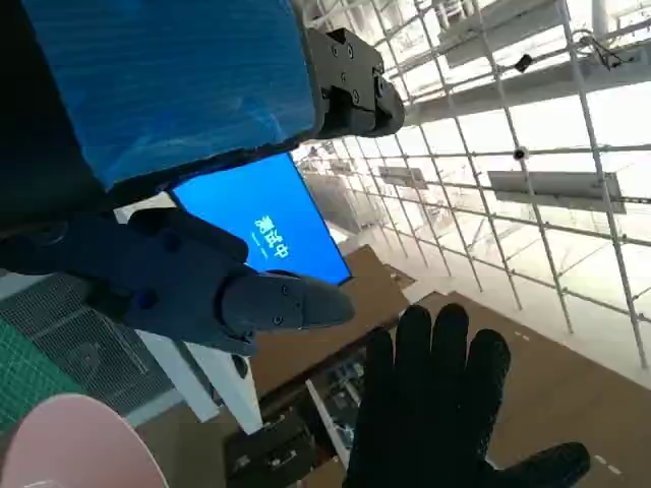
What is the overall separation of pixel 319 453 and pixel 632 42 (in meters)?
3.079

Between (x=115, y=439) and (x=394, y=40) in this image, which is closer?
(x=115, y=439)

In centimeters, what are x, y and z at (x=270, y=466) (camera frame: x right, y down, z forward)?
(-38.6, 156.4, 282.2)

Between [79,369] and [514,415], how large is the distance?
7.494 ft

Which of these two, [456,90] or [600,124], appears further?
[456,90]

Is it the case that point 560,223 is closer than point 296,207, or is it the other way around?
point 296,207

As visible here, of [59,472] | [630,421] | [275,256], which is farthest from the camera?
[630,421]

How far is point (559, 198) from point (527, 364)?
4.075ft

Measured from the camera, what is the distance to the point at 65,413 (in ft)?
0.950

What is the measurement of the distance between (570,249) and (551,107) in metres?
1.240

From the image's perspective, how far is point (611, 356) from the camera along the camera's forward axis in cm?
265.8

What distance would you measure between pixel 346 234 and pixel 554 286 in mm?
3114

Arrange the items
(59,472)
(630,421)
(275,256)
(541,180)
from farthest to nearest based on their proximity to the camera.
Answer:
1. (541,180)
2. (630,421)
3. (275,256)
4. (59,472)

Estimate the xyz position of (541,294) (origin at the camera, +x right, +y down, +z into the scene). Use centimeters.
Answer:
(188.0, 41.3, 342.8)

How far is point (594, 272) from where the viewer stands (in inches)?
119.77

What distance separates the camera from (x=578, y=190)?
9.020ft

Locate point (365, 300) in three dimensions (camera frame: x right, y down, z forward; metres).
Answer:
(0.407, 0.529, 3.929)

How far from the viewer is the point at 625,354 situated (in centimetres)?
262.6

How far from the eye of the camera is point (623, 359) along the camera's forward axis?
102.55 inches

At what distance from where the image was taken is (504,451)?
2157 mm

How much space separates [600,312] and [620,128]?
142.5cm

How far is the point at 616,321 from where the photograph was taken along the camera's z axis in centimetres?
284.7

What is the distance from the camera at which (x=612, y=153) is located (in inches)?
95.41
